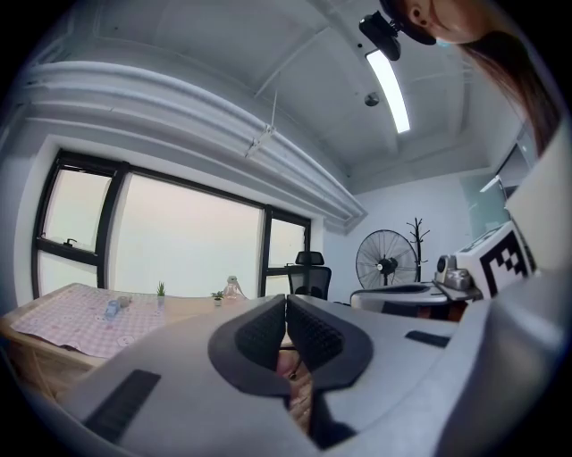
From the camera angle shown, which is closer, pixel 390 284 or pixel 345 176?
pixel 390 284

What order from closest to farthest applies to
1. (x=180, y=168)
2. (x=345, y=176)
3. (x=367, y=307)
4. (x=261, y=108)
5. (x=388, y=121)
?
1. (x=367, y=307)
2. (x=180, y=168)
3. (x=261, y=108)
4. (x=388, y=121)
5. (x=345, y=176)

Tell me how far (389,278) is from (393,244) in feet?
1.312

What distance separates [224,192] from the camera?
144.2 centimetres

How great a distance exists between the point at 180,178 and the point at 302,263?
1671mm

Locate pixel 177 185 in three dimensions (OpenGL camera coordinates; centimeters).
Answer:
(-111.4, 44.4, -113.8)

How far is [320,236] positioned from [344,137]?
1.979 m

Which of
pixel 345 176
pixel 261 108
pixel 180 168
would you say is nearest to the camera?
pixel 180 168

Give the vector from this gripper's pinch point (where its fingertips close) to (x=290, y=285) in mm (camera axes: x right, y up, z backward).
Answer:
(59, -623, -1401)

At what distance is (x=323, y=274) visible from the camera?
5.063ft

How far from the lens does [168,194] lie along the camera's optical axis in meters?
1.083

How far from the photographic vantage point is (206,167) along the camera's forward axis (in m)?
1.065

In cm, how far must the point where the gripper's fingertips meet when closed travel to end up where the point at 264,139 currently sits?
112.8

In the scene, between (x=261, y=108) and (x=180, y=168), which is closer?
(x=180, y=168)

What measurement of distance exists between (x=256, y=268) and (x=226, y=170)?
121.1cm

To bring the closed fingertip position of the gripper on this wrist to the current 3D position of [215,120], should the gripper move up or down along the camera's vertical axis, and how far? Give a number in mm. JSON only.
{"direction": "up", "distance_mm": 856}

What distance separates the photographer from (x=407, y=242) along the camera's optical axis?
3.564 feet

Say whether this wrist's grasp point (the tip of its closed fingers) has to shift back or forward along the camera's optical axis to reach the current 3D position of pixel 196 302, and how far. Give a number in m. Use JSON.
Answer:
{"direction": "forward", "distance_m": 0.678}

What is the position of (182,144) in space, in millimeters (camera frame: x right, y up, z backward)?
(-906, 745, -905)

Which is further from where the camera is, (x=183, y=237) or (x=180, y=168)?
(x=183, y=237)

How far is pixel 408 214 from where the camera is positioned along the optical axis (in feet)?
6.580

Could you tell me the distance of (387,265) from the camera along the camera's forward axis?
1212 millimetres

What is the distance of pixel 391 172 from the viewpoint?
2.315m

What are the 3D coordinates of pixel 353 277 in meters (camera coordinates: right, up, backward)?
(1.435, -1.038, -2.563)

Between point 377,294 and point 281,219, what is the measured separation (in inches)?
74.02

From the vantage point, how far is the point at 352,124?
1852 millimetres

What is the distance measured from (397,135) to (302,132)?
186.2 centimetres
